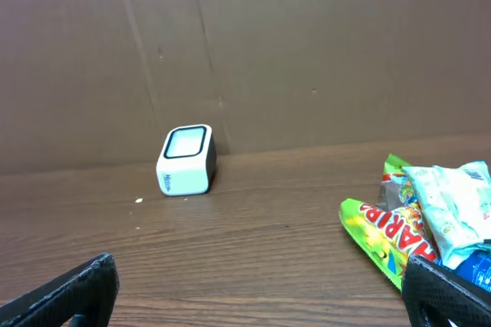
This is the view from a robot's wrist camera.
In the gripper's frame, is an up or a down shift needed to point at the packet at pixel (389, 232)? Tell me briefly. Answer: It's down.
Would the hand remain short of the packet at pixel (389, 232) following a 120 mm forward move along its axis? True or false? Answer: true
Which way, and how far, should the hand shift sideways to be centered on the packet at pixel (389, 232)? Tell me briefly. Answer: Just about 133 mm to the right.
